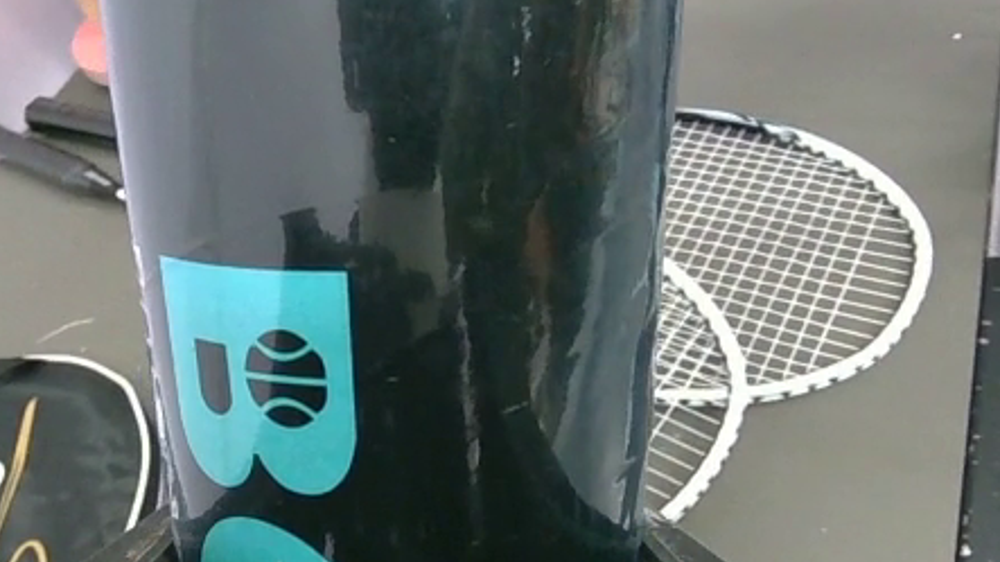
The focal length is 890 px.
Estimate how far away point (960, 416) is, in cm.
35.9
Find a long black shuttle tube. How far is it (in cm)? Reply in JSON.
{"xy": [391, 73], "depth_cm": 7.1}
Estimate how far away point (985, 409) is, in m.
0.357
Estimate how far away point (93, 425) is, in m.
0.480
